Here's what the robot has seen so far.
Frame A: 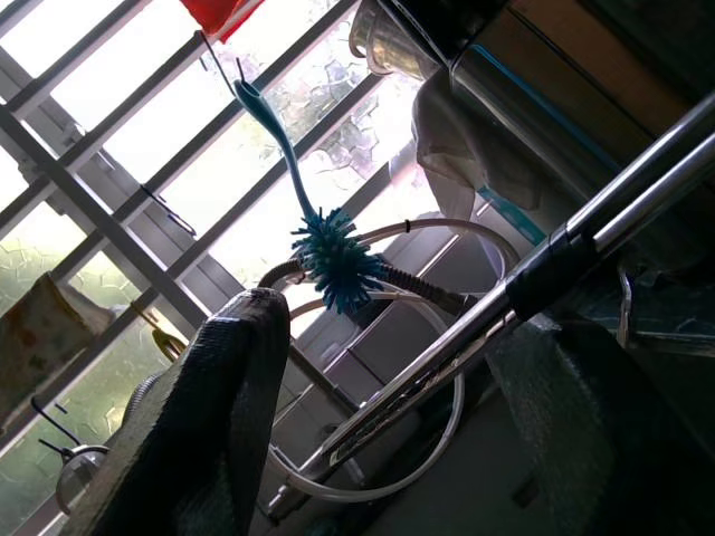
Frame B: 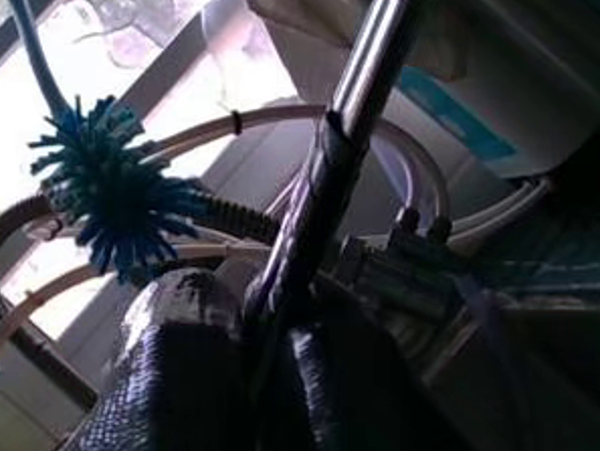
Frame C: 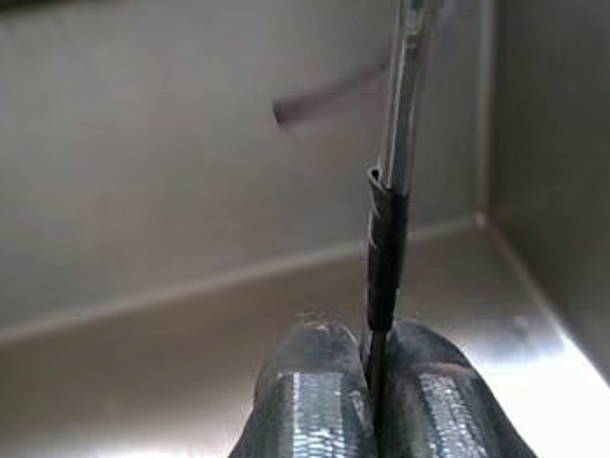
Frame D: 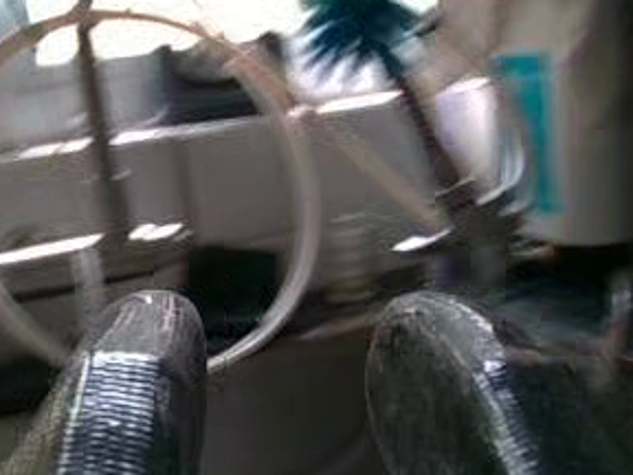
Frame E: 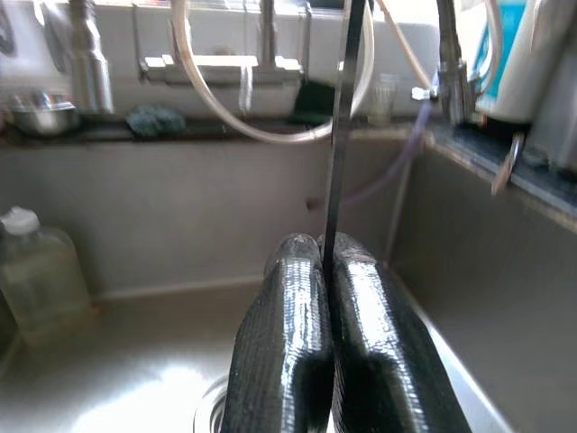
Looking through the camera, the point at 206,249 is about 49.0 centimeters away.
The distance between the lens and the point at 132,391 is 39.2 centimeters.
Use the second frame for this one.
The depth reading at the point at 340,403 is 7.0 centimeters.
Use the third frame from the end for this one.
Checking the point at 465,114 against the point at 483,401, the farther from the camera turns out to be the point at 465,114.
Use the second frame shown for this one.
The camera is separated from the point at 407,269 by 37.5 centimeters.
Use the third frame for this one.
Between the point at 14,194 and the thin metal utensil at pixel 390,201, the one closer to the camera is the thin metal utensil at pixel 390,201.
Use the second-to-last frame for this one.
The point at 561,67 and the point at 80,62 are 28.2 centimeters apart.
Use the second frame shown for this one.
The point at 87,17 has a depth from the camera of 59.5 centimeters.
